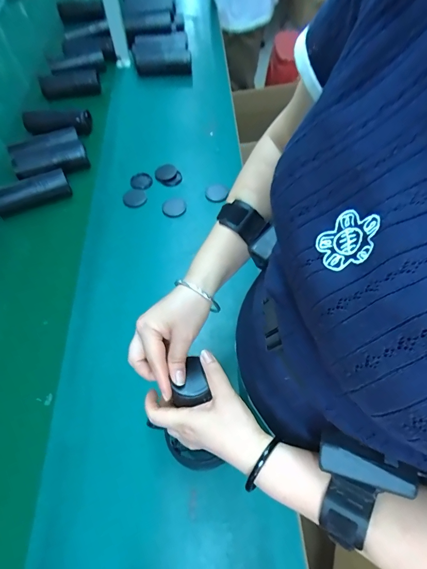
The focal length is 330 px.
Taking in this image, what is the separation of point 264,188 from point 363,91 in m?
0.18

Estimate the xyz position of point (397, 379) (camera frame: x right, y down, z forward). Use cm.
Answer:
(8.6, 4.4, 15.5)

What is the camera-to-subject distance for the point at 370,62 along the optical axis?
0.20 m

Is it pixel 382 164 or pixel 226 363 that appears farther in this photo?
pixel 226 363

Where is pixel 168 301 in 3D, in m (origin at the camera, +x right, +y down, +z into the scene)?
(-0.049, 0.018, 0.359)

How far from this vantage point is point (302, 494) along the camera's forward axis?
285 millimetres

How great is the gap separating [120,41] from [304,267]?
128.6 centimetres

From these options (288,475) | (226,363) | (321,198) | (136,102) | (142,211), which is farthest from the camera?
(136,102)

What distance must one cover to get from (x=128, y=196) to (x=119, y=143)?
0.899 feet

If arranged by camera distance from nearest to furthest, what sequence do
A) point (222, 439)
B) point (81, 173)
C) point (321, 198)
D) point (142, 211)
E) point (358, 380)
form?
point (358, 380) → point (321, 198) → point (222, 439) → point (142, 211) → point (81, 173)

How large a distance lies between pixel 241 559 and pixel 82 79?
1.24 m

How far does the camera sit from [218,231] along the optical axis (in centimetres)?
38.7

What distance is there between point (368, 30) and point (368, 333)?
18.0 centimetres

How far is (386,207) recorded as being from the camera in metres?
0.18

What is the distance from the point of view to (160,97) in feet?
3.39

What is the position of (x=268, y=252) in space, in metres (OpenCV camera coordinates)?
(0.060, -0.034, 0.362)

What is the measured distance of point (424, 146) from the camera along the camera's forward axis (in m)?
0.17

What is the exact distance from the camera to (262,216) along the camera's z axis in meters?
0.39

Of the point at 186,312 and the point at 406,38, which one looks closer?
the point at 406,38

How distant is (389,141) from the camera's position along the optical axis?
0.18m

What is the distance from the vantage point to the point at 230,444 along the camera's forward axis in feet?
1.07

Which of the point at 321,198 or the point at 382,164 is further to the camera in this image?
the point at 321,198

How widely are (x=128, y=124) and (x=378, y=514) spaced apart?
40.58 inches
